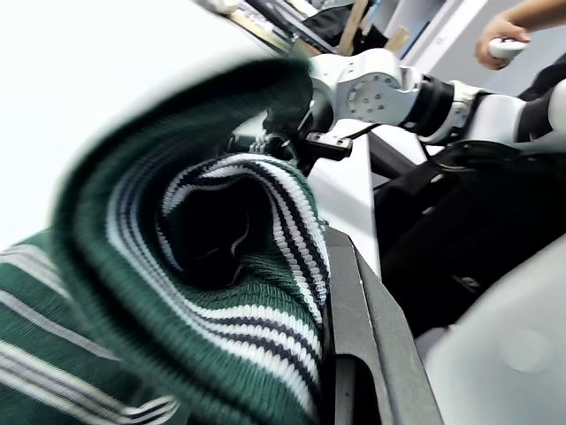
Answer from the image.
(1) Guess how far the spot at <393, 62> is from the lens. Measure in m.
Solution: 0.287
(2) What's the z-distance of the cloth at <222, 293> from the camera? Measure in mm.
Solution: 61
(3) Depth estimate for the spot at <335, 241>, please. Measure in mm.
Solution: 75
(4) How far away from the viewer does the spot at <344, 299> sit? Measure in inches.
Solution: 2.4
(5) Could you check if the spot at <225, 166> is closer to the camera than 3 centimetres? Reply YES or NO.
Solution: NO
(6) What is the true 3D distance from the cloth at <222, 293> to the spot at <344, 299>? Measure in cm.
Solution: 2.8
